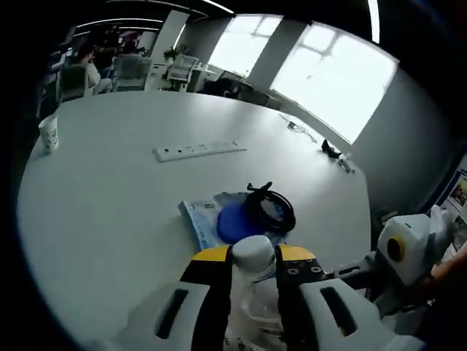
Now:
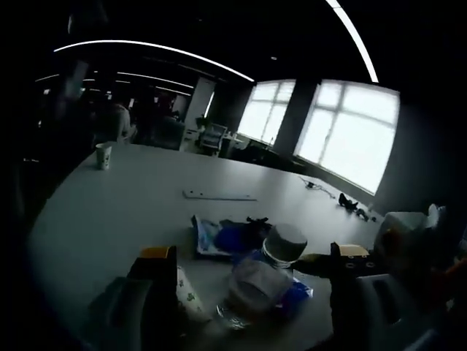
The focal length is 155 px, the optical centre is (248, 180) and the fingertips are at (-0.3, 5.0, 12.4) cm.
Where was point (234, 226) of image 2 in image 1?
[234, 201]
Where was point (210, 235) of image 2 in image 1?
[208, 222]
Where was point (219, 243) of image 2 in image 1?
[220, 231]
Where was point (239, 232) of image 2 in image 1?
[242, 210]
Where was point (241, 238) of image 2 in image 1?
[245, 216]
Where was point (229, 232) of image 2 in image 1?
[230, 212]
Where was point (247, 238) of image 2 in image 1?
[251, 215]
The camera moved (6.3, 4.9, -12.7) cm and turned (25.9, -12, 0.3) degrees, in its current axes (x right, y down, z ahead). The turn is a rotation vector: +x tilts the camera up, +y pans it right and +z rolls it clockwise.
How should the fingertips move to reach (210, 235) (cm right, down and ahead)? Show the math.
Same point in image 1: (208, 222)
Lens distortion: small
Without the rotation = (208, 222) rotated by (-25.9, 12, -0.3) degrees = (236, 312)
Disparity in y = 312 − 235 = 77 px
Pixels from centre = 312 − 180 = 132 px
Depth = (focal length × move down − pixels from centre × move ahead) / disparity = (155 × 4.9 − 132 × (-12.7)) / 77 = (759.5 − (-1676.4)) / 77 = 2435.9 / 77 = 31.6 cm
Right of the camera ≈ -8.4 cm
Down from the camera ≈ 12.0 cm
Offset = (right, down, depth) − fingertips = (-8.4, 12.0, 31.6) − (-0.3, 5.0, 12.4) = (-8.1, 7.0, 19.2) cm
Between the fingers? no
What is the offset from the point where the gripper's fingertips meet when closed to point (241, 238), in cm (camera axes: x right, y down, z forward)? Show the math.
Same point in image 1: (245, 216)
Lens distortion: small
Without the rotation = (245, 216) rotated by (-25.9, 12, -0.3) degrees = (282, 308)
Disparity in y = 308 − 238 = 70 px
Pixels from centre = 308 − 180 = 128 px
Depth = (focal length × move down − pixels from centre × move ahead) / disparity = (155 × 4.9 − 128 × (-12.7)) / 70 = (759.5 − (-1625.6)) / 70 = 2385.1 / 70 = 34.1 cm
Right of the camera ≈ -1.6 cm
Down from the camera ≈ 13.4 cm
Offset = (right, down, depth) − fingertips = (-1.6, 13.4, 34.1) − (-0.3, 5.0, 12.4) = (-1.3, 8.4, 21.7) cm
Between the fingers? no
